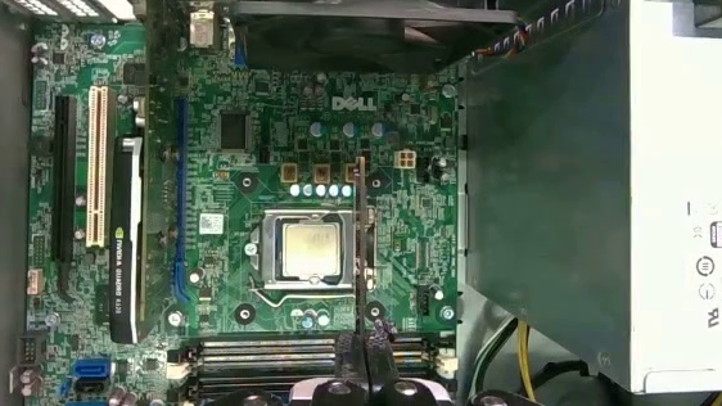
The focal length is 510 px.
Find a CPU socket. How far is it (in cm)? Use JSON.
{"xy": [305, 246], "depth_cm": 29.0}
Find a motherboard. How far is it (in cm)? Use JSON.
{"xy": [199, 235], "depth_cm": 29.0}
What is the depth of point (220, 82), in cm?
29.3
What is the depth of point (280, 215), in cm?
29.0
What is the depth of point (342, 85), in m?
0.301
